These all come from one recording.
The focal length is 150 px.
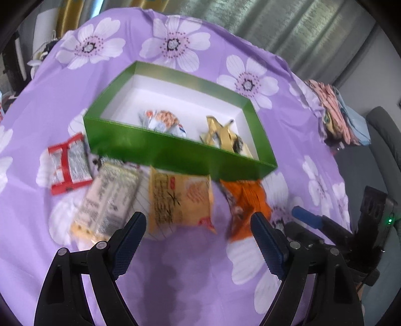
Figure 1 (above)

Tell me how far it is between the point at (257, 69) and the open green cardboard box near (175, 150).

50.3 centimetres

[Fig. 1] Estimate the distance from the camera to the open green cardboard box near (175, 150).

18.1 centimetres

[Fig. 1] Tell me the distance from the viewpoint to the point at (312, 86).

57.0 centimetres

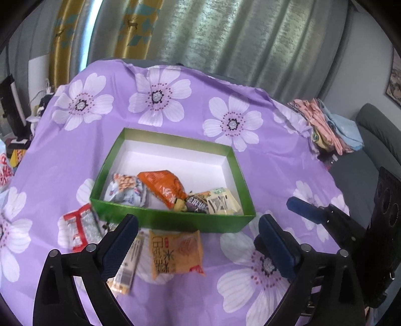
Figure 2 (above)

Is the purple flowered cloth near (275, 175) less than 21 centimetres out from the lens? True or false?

false

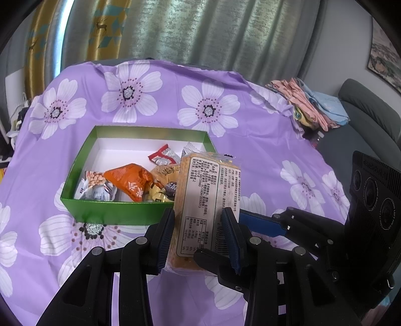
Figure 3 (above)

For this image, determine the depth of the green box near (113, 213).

19.1 centimetres

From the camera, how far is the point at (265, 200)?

34.1 centimetres

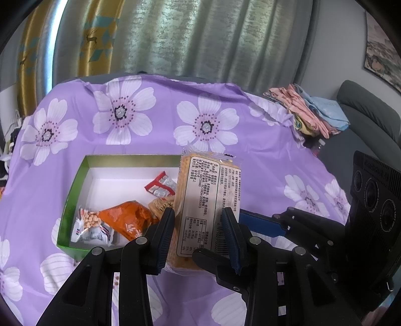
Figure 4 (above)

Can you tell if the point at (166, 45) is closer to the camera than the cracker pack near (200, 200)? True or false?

false

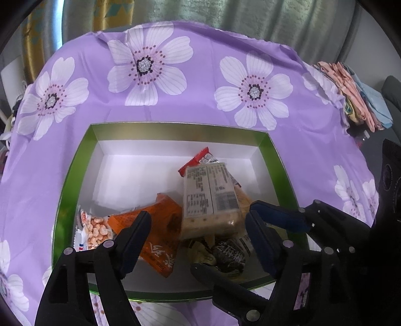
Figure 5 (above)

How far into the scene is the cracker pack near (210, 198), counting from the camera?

15.1 centimetres

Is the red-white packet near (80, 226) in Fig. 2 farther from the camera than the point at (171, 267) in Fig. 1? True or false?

true

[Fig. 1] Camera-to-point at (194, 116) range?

31.4 centimetres

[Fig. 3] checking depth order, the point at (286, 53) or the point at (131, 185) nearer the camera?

the point at (131, 185)

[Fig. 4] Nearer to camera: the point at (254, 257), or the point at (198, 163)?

the point at (254, 257)

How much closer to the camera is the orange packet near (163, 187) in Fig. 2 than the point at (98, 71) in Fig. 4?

33.0 centimetres

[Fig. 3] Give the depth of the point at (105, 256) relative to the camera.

6.3 centimetres

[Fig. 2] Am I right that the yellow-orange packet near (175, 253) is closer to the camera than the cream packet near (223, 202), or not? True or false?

true

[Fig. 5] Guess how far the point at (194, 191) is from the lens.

16.1 centimetres

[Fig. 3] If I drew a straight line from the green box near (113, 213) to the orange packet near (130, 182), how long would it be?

5.9 centimetres

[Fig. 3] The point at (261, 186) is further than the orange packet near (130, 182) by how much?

14.4 centimetres

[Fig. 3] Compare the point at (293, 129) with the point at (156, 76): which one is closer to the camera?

the point at (156, 76)

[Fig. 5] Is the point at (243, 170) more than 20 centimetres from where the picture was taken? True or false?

true

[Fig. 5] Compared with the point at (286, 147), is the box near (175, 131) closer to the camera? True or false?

true

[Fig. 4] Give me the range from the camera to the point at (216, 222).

12.1 centimetres

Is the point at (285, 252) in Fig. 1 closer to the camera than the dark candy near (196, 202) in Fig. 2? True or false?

true

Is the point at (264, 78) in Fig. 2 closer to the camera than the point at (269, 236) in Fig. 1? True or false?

false

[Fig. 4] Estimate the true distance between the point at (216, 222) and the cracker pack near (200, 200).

2.2 centimetres

